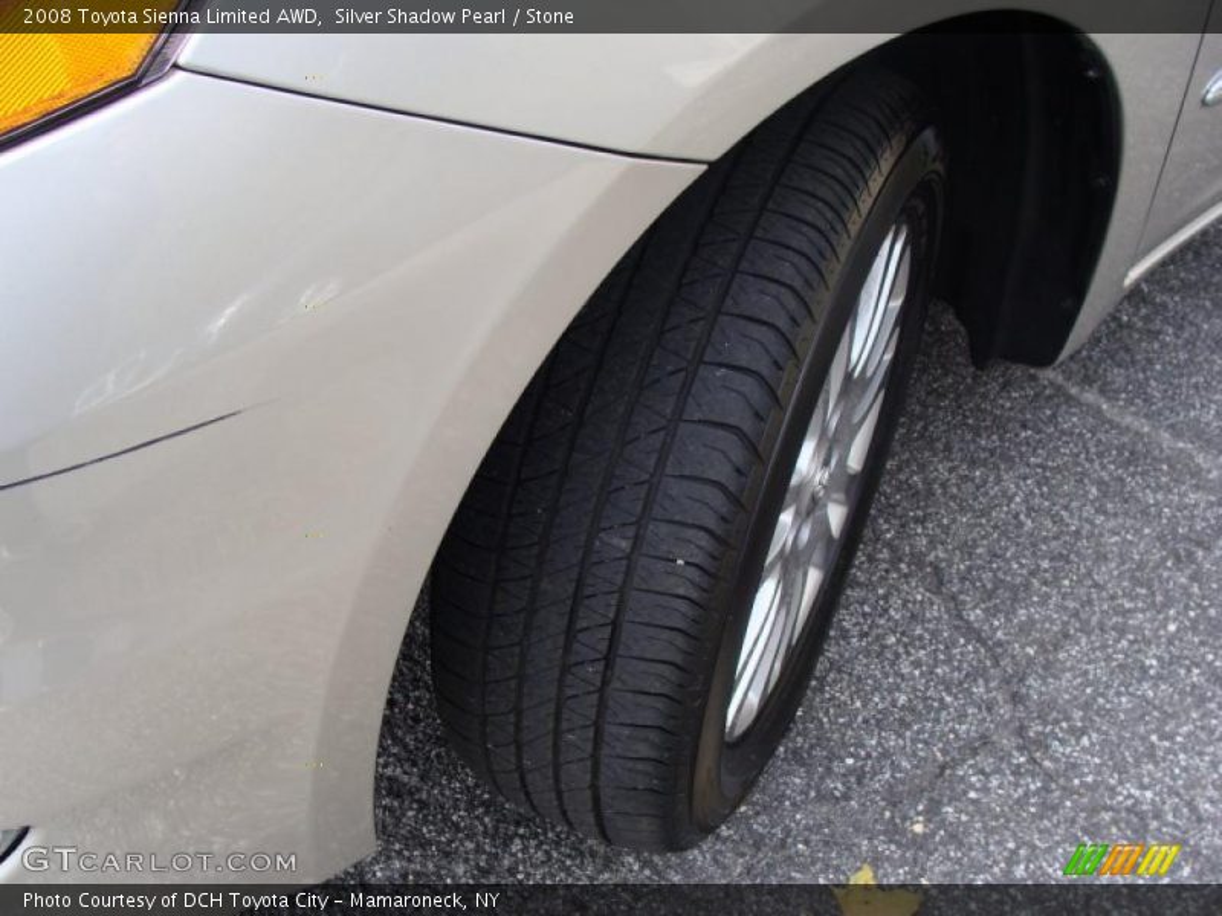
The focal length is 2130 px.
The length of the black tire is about 0.6 meters.
